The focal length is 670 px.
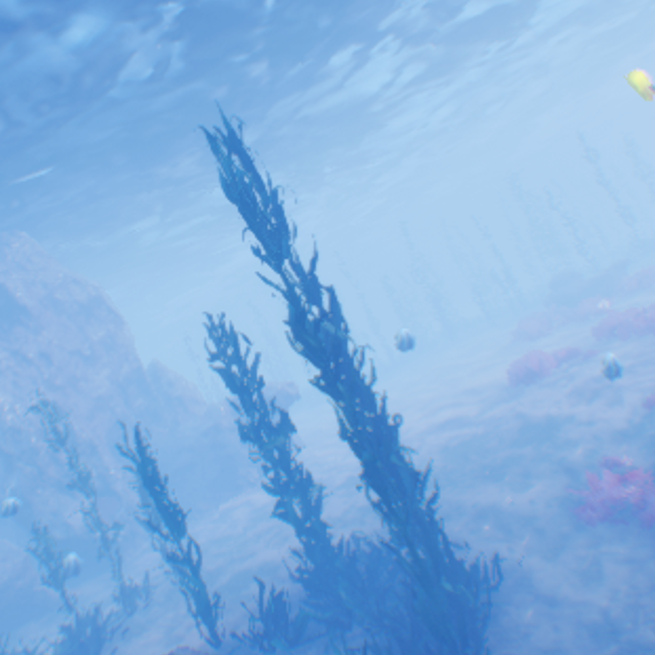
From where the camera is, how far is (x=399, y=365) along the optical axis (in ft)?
145

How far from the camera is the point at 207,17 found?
55.4 ft

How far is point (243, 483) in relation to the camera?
24886 mm

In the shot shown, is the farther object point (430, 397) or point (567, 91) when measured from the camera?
point (567, 91)

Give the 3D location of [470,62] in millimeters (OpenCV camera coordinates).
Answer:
(6920, -13167, 32692)

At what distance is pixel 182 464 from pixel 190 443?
80 centimetres

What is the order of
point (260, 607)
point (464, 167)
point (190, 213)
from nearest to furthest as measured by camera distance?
point (260, 607), point (190, 213), point (464, 167)

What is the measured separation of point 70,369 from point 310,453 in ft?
30.9

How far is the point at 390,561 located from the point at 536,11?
26.0m

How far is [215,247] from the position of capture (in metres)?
48.7

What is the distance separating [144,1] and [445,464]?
1327 cm

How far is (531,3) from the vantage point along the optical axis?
93.0 feet

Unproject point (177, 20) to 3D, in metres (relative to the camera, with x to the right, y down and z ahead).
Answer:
(-3.90, -8.02, 16.28)

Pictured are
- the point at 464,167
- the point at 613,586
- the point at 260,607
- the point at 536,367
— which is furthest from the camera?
the point at 464,167

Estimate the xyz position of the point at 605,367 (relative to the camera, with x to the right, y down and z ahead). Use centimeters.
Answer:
(521, 64, 1391)

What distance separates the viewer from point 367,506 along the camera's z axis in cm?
1670

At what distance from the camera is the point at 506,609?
1184cm

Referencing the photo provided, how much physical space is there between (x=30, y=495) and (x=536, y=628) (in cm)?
1547

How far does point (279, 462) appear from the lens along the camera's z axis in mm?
12687

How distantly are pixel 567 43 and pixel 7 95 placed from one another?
107 ft

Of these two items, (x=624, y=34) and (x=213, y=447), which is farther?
(x=624, y=34)

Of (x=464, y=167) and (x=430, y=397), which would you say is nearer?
(x=430, y=397)

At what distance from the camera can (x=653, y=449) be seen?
1400 cm
